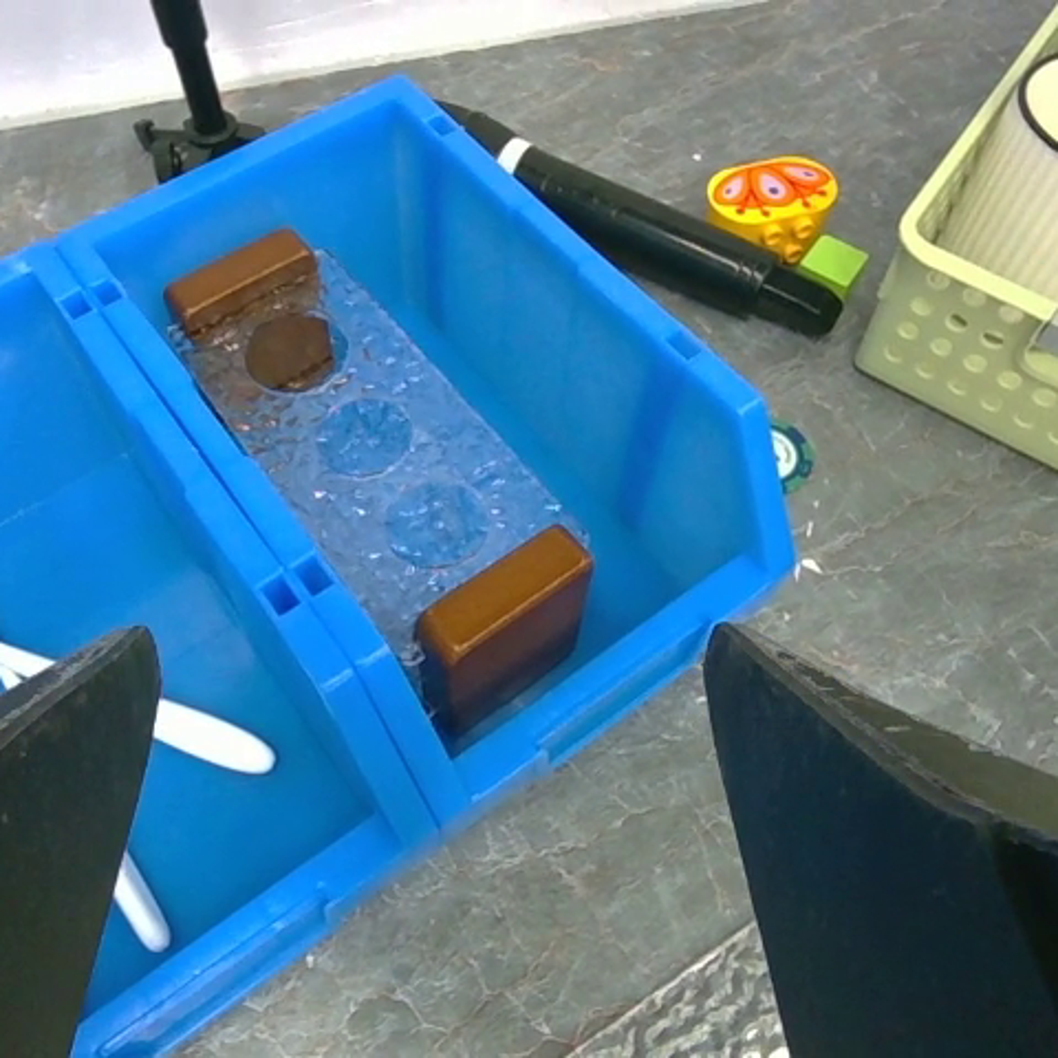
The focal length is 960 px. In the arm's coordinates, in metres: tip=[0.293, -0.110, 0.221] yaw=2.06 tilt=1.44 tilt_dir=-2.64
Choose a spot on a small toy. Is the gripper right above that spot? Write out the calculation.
Small toy: pixel (768, 197)
Going straight down, the gripper lands at: (456, 907)
Offset right in the image: about 0.151 m
Offset up in the image: about 0.308 m
Image right, in the arm's axes = (cos(yaw), sin(yaw)) = (cos(2.06), sin(2.06)) = (-0.470, 0.883)
Image up, in the arm's axes = (-sin(yaw), cos(yaw)) = (-0.883, -0.470)
Move = offset right * image right + offset up * image up = 0.151 * (-0.470, 0.883) + 0.308 * (-0.883, -0.470) = (-0.343, -0.011) m
Target = tip + move = (0.293, -0.110) + (-0.343, -0.011) = (-0.050, -0.121) m
Distance to move = sqrt((-0.343)^2 + (-0.011)^2) = 0.343 m
Lined up (within 0.02 m)? 0.343 >= 0.02, so no
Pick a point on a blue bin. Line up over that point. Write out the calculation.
Blue bin: pixel (624, 413)
Going straight down, the gripper lands at: (456, 907)
Offset right in the image: about 0.064 m
Offset up in the image: about 0.155 m
Image right, in the arm's axes = (cos(yaw), sin(yaw)) = (cos(2.06), sin(2.06)) = (-0.470, 0.883)
Image up, in the arm's axes = (-sin(yaw), cos(yaw)) = (-0.883, -0.470)
Move = offset right * image right + offset up * image up = 0.064 * (-0.470, 0.883) + 0.155 * (-0.883, -0.470) = (-0.167, -0.016) m
Target = tip + move = (0.293, -0.110) + (-0.167, -0.016) = (0.126, -0.126) m
Distance to move = sqrt((-0.167)^2 + (-0.016)^2) = 0.168 m
Lined up before moving (within 0.02 m)? 0.168 >= 0.02, so no
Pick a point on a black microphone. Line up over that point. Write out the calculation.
Black microphone: pixel (664, 243)
Going straight down, the gripper lands at: (456, 907)
Offset right in the image: about 0.101 m
Offset up in the image: about 0.285 m
Image right, in the arm's axes = (cos(yaw), sin(yaw)) = (cos(2.06), sin(2.06)) = (-0.470, 0.883)
Image up, in the arm's axes = (-sin(yaw), cos(yaw)) = (-0.883, -0.470)
Move = offset right * image right + offset up * image up = 0.101 * (-0.470, 0.883) + 0.285 * (-0.883, -0.470) = (-0.299, -0.045) m
Target = tip + move = (0.293, -0.110) + (-0.299, -0.045) = (-0.006, -0.155) m
Distance to move = sqrt((-0.299)^2 + (-0.045)^2) = 0.302 m
Lined up before moving (within 0.02 m)? 0.302 >= 0.02, so no
